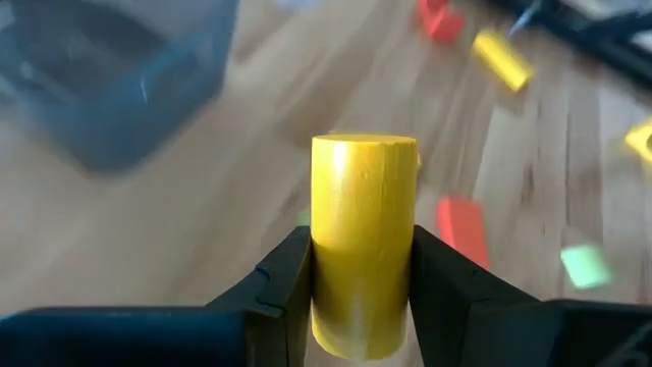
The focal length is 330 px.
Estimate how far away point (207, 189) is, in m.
0.218
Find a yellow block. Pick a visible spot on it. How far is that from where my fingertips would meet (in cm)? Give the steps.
Where the fingertips would meet: pixel (358, 244), depth ≈ 11.0 cm
Yellow block: pixel (363, 192), depth ≈ 8.2 cm
Ahead = object depth − fingertip depth = 8.2 − 11.0 = -2.8 cm
Right of the fingertips ≈ -0.1 cm
Down from the fingertips ≈ -1.8 cm
Total distance = √(ahead² + right² + down²) = √((-2.8)² + (-0.1)² + (-1.8)²) = 3.3 cm
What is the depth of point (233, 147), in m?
0.238
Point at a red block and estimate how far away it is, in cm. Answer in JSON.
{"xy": [460, 225], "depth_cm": 24.5}
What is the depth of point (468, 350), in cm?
6.5
